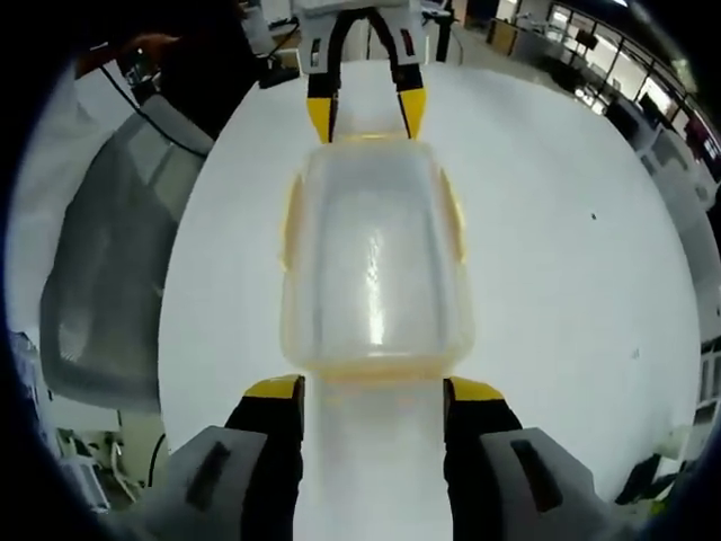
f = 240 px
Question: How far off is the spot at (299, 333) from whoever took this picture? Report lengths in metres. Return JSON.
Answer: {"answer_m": 0.18}

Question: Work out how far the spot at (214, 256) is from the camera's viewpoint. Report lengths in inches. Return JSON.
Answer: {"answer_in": 9}

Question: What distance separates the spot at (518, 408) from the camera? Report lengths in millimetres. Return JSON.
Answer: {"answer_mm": 156}

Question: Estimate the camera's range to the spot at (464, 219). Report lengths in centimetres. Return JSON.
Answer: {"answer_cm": 22}

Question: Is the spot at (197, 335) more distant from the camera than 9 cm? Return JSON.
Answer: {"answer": true}

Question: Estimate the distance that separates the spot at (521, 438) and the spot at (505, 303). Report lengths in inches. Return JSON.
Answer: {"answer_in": 6}

